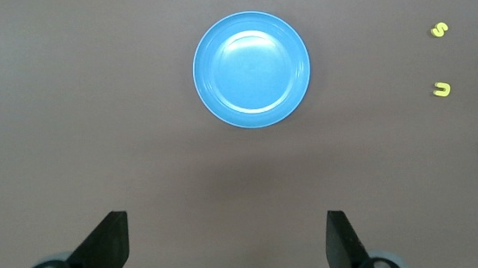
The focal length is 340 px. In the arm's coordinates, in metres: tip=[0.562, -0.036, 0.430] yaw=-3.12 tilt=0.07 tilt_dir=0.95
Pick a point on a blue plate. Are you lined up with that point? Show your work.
Blue plate: at (251, 69)
Spot straight below the gripper: (254, 91)
Error right in the picture ≈ -0.004 m
Error up in the picture ≈ 0.038 m
Picture right, in the arm's axes = (cos(yaw), sin(yaw)) = (cos(-3.12), sin(-3.12)) = (-1.000, -0.022)
Picture up, in the arm's axes = (-sin(yaw), cos(yaw)) = (0.022, -1.000)
Move = error right × picture right + error up × picture up = -0.004 × (-1.000, -0.022) + 0.038 × (0.022, -1.000) = (0.005, -0.038) m
Goal = tip + move = (0.562, -0.036) + (0.005, -0.038) = (0.567, -0.074) m
Distance to move = √(0.005² + (-0.038)²) = 0.038 m
Lined up (within 0.02 m)? 0.038 ≥ 0.02, so no
